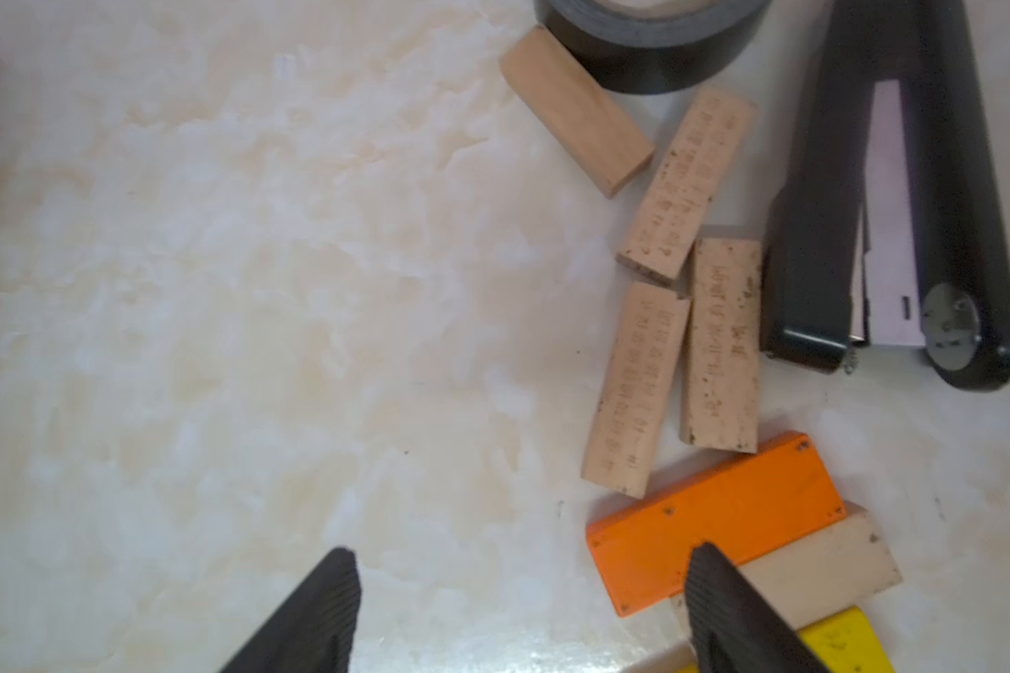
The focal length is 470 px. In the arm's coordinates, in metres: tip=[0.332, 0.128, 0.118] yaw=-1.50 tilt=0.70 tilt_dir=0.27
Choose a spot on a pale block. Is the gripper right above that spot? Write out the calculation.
Pale block: at (817, 570)
Where the gripper would land: (556, 496)
Gap right in the picture ≈ 0.093 m
Gap up in the picture ≈ -0.019 m
Picture right, in the arm's axes = (cos(yaw), sin(yaw)) = (cos(-1.50), sin(-1.50)) = (0.071, -0.997)
Picture up, in the arm's axes = (-sin(yaw), cos(yaw)) = (0.997, 0.071)
Move = gap right · picture right + gap up · picture up = 0.093 · (0.071, -0.997) + (-0.019) · (0.997, 0.071) = (-0.012, -0.094) m
Target = tip + move = (0.332, 0.128) + (-0.012, -0.094) = (0.320, 0.034) m
Distance to move = √((-0.012)² + (-0.094)²) = 0.095 m
Lined up (within 0.02 m)? 0.095 ≥ 0.02, so no
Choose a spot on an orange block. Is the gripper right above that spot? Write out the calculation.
Orange block: at (718, 517)
Where the gripper would land: (556, 496)
Gap right in the picture ≈ 0.061 m
Gap up in the picture ≈ -0.003 m
Picture right, in the arm's axes = (cos(yaw), sin(yaw)) = (cos(-1.50), sin(-1.50)) = (0.071, -0.997)
Picture up, in the arm's axes = (-sin(yaw), cos(yaw)) = (0.997, 0.071)
Move = gap right · picture right + gap up · picture up = 0.061 · (0.071, -0.997) + (-0.003) · (0.997, 0.071) = (0.001, -0.061) m
Target = tip + move = (0.332, 0.128) + (0.001, -0.061) = (0.333, 0.067) m
Distance to move = √(0.001² + (-0.061)²) = 0.061 m
Lined up (within 0.02 m)? 0.061 ≥ 0.02, so no
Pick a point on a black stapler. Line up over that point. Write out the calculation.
Black stapler: at (897, 180)
Where the gripper would land: (556, 496)
Gap right in the picture ≈ 0.127 m
Gap up in the picture ≈ 0.108 m
Picture right, in the arm's axes = (cos(yaw), sin(yaw)) = (cos(-1.50), sin(-1.50)) = (0.071, -0.997)
Picture up, in the arm's axes = (-sin(yaw), cos(yaw)) = (0.997, 0.071)
Move = gap right · picture right + gap up · picture up = 0.127 · (0.071, -0.997) + 0.108 · (0.997, 0.071) = (0.117, -0.119) m
Target = tip + move = (0.332, 0.128) + (0.117, -0.119) = (0.449, 0.009) m
Distance to move = √(0.117² + (-0.119)²) = 0.167 m
Lined up already (within 0.02 m)? 0.167 ≥ 0.02, so no
